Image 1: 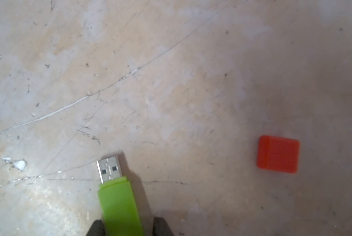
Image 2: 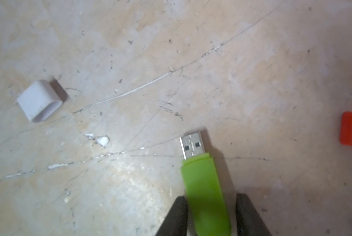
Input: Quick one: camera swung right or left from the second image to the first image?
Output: right
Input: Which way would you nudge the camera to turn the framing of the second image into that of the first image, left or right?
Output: right
